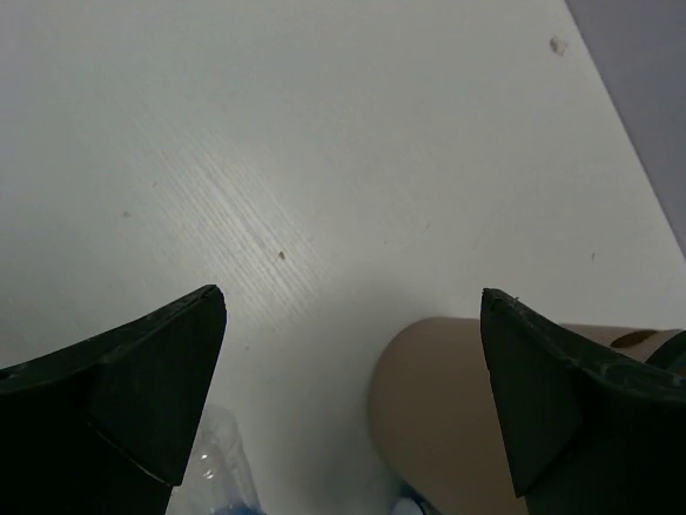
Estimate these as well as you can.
Q: What left-right shift would put the TCP in line with the plastic bottle at column 217, row 489 (cm)?
A: 11.0 cm to the left.
